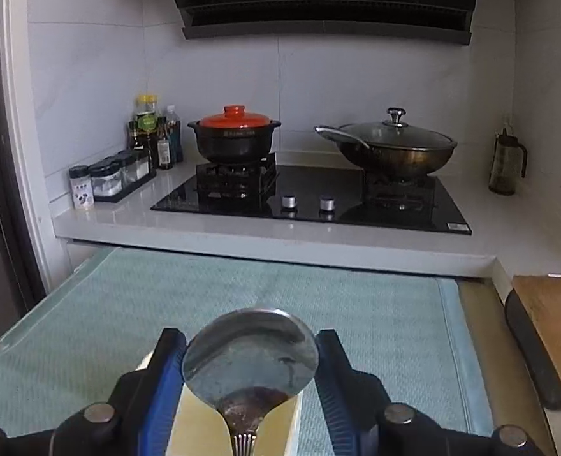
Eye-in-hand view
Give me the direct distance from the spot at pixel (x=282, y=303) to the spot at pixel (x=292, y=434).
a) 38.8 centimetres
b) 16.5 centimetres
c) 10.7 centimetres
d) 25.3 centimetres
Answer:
a) 38.8 centimetres
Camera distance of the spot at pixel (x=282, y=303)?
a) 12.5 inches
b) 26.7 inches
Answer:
b) 26.7 inches
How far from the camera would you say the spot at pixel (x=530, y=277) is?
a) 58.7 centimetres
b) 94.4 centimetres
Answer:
a) 58.7 centimetres
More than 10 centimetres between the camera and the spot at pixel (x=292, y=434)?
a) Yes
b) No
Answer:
a) Yes
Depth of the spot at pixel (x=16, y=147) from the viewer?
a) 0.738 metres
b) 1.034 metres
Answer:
a) 0.738 metres
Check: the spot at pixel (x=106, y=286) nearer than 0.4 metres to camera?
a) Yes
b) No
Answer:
b) No
